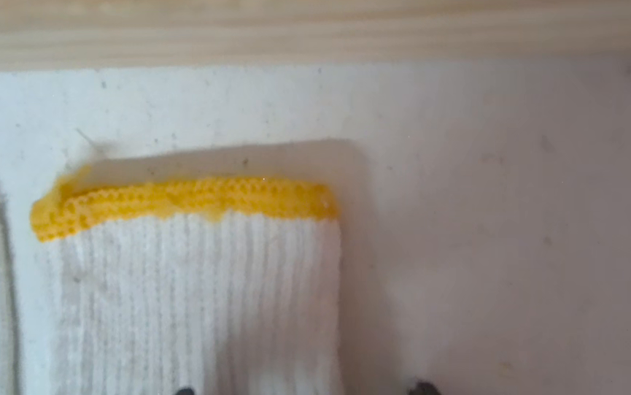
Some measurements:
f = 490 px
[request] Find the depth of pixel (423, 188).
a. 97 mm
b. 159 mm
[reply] a. 97 mm
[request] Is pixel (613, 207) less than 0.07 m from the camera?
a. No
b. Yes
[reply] a. No
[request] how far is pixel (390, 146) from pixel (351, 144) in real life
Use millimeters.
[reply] 8 mm
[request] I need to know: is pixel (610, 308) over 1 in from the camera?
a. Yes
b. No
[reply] a. Yes
